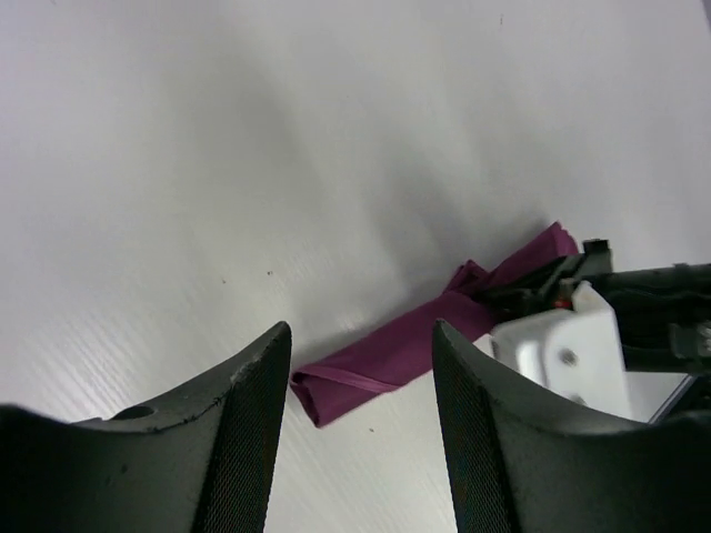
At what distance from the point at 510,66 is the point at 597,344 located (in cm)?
28.0

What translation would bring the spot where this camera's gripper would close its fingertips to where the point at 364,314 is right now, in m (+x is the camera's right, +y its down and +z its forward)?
(0.004, 0.015, 0.166)

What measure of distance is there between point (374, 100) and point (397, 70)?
3.1cm

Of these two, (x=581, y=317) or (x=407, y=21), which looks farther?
(x=407, y=21)

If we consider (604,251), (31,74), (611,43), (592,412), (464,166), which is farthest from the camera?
(611,43)

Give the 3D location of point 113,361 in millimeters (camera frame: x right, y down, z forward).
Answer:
(-143, 54, 250)

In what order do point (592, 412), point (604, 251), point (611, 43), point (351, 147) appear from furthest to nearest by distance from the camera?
point (611, 43) > point (351, 147) > point (604, 251) > point (592, 412)

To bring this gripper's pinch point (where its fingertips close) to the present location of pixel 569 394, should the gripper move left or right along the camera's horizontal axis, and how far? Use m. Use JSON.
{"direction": "right", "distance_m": 0.084}

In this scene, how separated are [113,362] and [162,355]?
0.086 feet

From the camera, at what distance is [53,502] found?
4.0 cm

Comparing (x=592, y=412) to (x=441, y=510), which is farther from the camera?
(x=441, y=510)

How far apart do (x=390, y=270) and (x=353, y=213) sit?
50 mm

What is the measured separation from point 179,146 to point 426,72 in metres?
0.189

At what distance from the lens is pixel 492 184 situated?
1.182 ft

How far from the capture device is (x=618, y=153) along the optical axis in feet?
1.397

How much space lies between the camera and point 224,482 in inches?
3.01

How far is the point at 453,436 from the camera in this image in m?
0.109

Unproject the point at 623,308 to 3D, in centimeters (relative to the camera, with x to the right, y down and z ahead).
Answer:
(13.8, 2.1, 22.7)

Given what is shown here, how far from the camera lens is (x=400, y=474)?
0.333 metres

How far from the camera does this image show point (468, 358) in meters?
0.105

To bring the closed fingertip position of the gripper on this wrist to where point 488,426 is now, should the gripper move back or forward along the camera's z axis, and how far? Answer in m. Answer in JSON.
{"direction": "back", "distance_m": 0.070}

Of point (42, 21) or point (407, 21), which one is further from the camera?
point (407, 21)

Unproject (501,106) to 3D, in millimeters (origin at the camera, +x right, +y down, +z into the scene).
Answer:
(117, -136, 362)

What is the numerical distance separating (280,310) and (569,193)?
0.934ft

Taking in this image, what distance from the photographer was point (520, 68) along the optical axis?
1.212ft

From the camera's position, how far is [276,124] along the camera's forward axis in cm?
28.4

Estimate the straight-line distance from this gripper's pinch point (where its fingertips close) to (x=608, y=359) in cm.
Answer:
10.5
